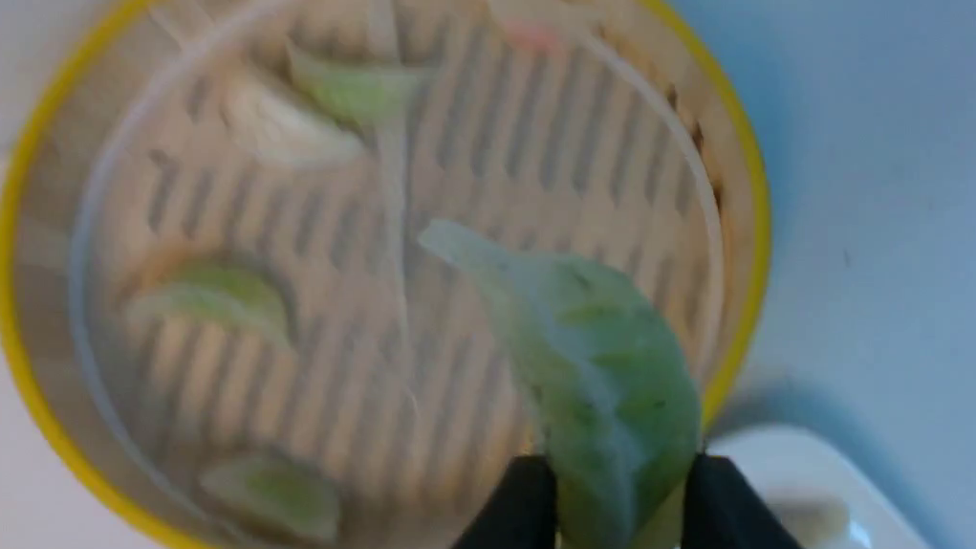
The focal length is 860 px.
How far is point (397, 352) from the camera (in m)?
0.317
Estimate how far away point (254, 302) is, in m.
0.313
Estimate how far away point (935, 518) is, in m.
0.349
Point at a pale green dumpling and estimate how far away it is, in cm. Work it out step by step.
Location: (362, 92)
Endpoints: (291, 76), (413, 101)
Apparent size = √((413 - 291)² + (101 - 76)²) = 125 px
True size ≈ 4.4 cm
Depth = focal length · true size / apparent size = 860 · 4.4 / 125 = 30.3 cm
